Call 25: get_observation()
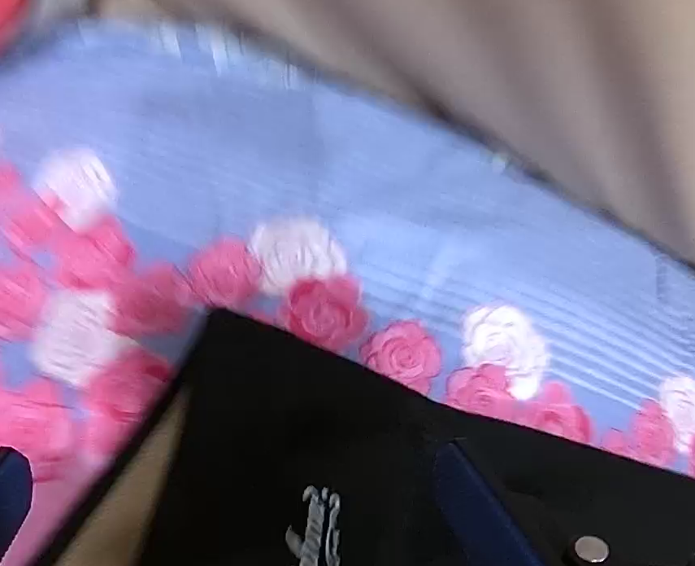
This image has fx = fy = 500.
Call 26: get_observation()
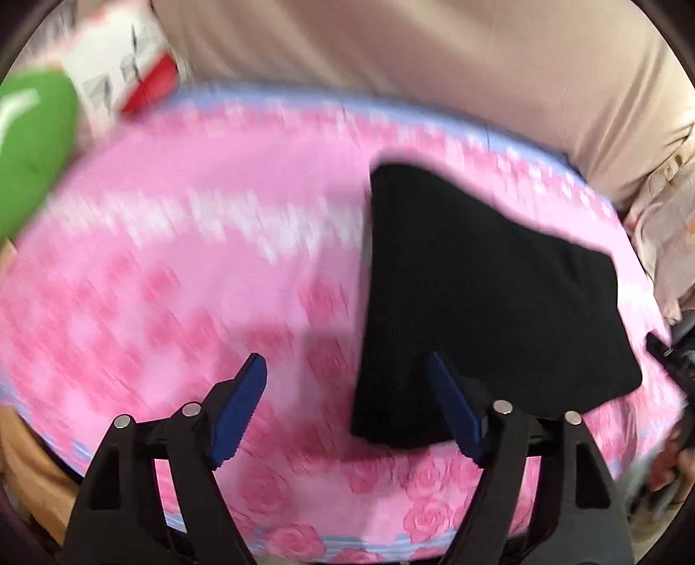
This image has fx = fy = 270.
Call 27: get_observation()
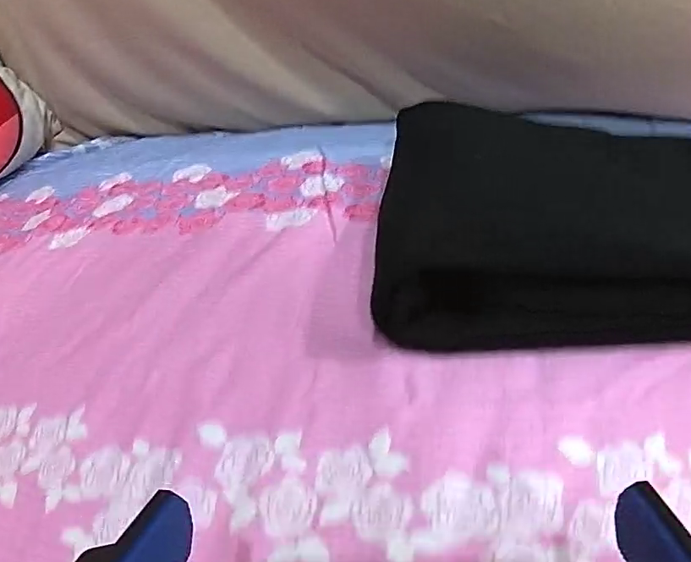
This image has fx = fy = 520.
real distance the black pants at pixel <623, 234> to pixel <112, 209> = 39.5 cm.
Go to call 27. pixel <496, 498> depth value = 16.2 cm.
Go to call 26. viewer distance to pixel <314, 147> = 32.6 cm.
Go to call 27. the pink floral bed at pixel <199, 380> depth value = 23.1 cm.
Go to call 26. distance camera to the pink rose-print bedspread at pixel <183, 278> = 19.3 cm.
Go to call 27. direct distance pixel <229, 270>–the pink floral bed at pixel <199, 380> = 9.4 cm.
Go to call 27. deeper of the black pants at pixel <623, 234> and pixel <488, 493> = The black pants at pixel <623, 234>.
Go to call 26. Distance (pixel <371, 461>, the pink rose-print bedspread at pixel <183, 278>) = 19.6 cm.
